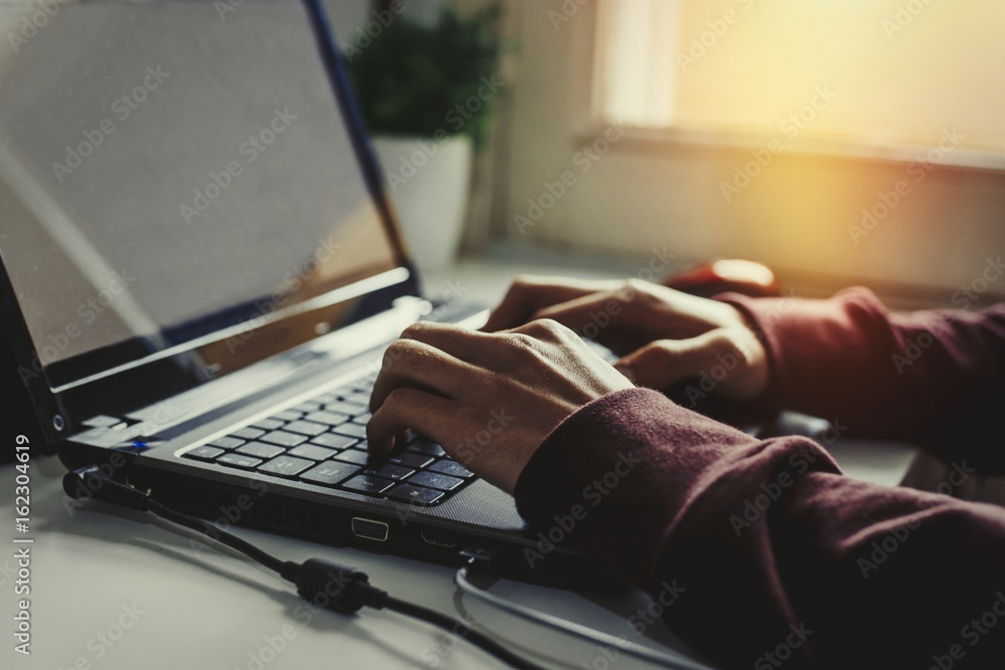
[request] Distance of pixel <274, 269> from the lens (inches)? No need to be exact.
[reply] approximately 29 inches
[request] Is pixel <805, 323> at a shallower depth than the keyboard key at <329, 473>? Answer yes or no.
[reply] no
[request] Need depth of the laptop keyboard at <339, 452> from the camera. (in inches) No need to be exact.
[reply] approximately 23 inches
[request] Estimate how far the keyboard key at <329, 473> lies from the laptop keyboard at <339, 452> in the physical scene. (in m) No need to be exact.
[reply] approximately 0.02 meters
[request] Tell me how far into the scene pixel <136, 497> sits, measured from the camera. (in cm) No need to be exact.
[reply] approximately 56 centimeters
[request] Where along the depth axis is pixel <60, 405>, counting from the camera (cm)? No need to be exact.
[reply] approximately 59 centimeters
